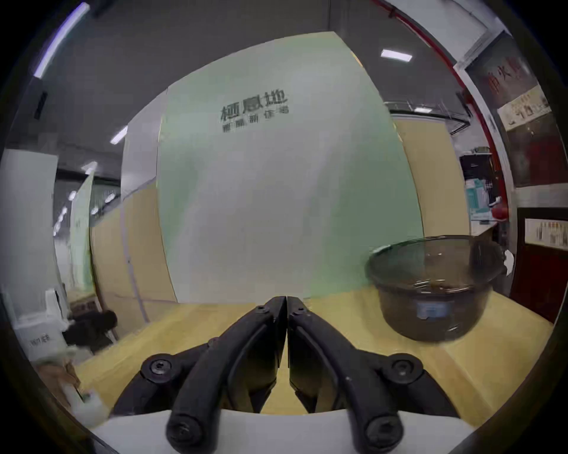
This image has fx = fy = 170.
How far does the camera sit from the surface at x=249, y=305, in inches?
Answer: I'd estimate 22.9in.
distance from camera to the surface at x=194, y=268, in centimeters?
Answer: That's 64.8cm.
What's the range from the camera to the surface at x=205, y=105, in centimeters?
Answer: That's 61.6cm.
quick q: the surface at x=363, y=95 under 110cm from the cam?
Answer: Yes.
